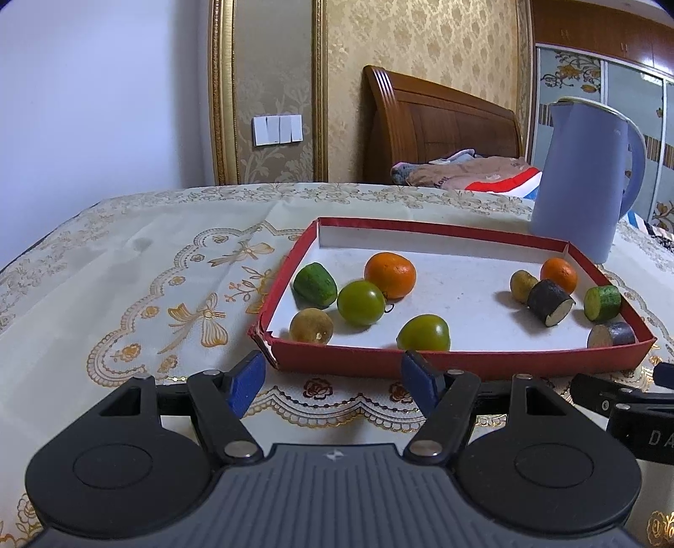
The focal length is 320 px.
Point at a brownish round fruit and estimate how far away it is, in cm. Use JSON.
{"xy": [311, 326], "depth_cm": 20.9}
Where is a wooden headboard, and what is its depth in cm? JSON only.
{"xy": [438, 122], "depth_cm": 132.8}
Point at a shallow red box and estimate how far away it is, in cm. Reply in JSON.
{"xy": [458, 361], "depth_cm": 17.1}
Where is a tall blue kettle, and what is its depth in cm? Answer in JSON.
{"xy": [585, 177], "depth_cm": 31.5}
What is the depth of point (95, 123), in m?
0.57
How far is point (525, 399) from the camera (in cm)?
7.3
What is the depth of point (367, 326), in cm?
23.8
